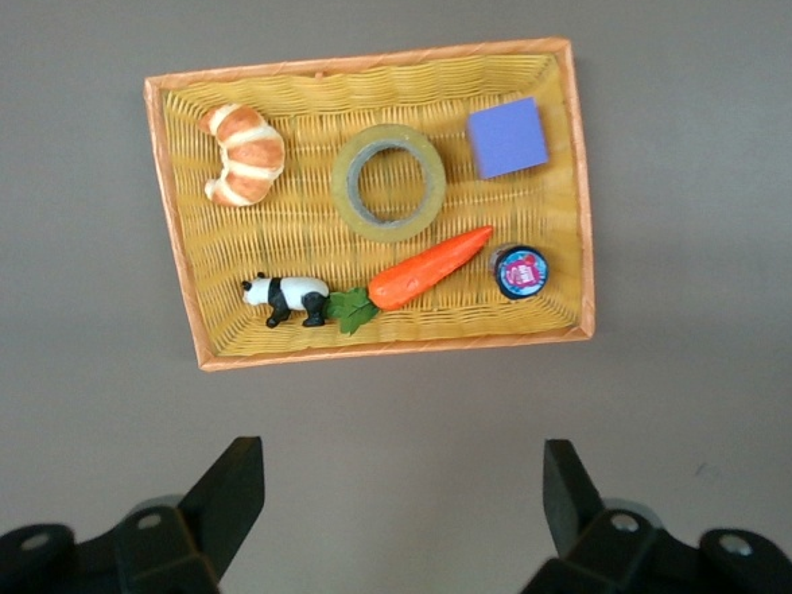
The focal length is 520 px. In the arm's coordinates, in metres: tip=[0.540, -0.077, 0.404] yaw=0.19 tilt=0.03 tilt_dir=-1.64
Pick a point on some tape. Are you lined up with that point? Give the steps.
Tape: pixel (375, 139)
Where the gripper would land: (429, 290)
Error right in the picture ≈ -0.047 m
Error up in the picture ≈ 0.152 m
Picture right, in the arm's axes = (cos(yaw), sin(yaw)) = (cos(0.19), sin(0.19)) = (0.982, 0.189)
Picture up, in the arm's axes = (-sin(yaw), cos(yaw)) = (-0.189, 0.982)
Move = error right * picture right + error up * picture up = -0.047 * (0.982, 0.189) + 0.152 * (-0.189, 0.982) = (-0.075, 0.140) m
Target = tip + move = (0.540, -0.077) + (-0.075, 0.140) = (0.465, 0.063) m
Length of the move = sqrt((-0.075)^2 + 0.140^2) = 0.159 m
Lined up (within 0.02 m)? 0.159 >= 0.02, so no
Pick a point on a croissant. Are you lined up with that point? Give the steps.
Croissant: pixel (252, 146)
Where the gripper would land: (429, 290)
Error right in the picture ≈ -0.164 m
Error up in the picture ≈ 0.149 m
Picture right, in the arm's axes = (cos(yaw), sin(yaw)) = (cos(0.19), sin(0.19)) = (0.982, 0.189)
Picture up, in the arm's axes = (-sin(yaw), cos(yaw)) = (-0.189, 0.982)
Move = error right * picture right + error up * picture up = -0.164 * (0.982, 0.189) + 0.149 * (-0.189, 0.982) = (-0.189, 0.115) m
Target = tip + move = (0.540, -0.077) + (-0.189, 0.115) = (0.351, 0.038) m
Length of the move = sqrt((-0.189)^2 + 0.115^2) = 0.221 m
Lined up (within 0.02 m)? 0.221 >= 0.02, so no
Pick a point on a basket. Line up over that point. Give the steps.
Basket: pixel (318, 101)
Where the gripper would land: (429, 290)
Error right in the picture ≈ -0.106 m
Error up in the picture ≈ 0.195 m
Picture right, in the arm's axes = (cos(yaw), sin(yaw)) = (cos(0.19), sin(0.19)) = (0.982, 0.189)
Picture up, in the arm's axes = (-sin(yaw), cos(yaw)) = (-0.189, 0.982)
Move = error right * picture right + error up * picture up = -0.106 * (0.982, 0.189) + 0.195 * (-0.189, 0.982) = (-0.141, 0.171) m
Target = tip + move = (0.540, -0.077) + (-0.141, 0.171) = (0.399, 0.094) m
Length of the move = sqrt((-0.141)^2 + 0.171^2) = 0.222 m
Lined up before the move (within 0.02 m)? 0.222 >= 0.02, so no
